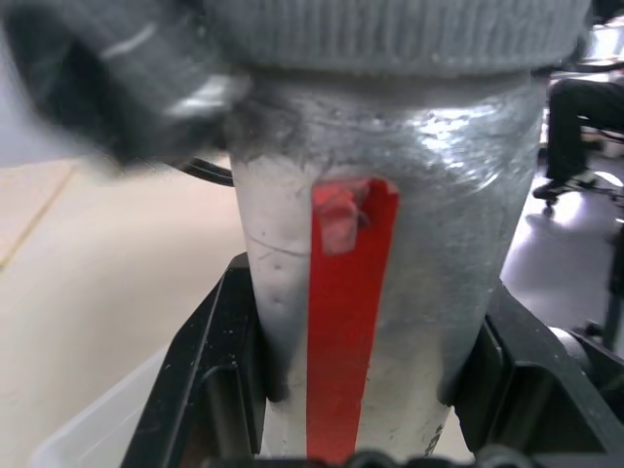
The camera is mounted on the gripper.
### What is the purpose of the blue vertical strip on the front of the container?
The vertical strip on the container is red rather than blue, and its purpose cannot be determined from the picture.

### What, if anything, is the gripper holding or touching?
The gripper appears to be holding a shiny, translucent grey container with a ribbed grey top.

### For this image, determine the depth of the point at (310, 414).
6.8 cm

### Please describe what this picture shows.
The picture shows a close view of a shiny, translucent container with a ribbed grey top and a red strip, positioned between black gripper fingers, with a pale surface and a blurred grey floor in the background.

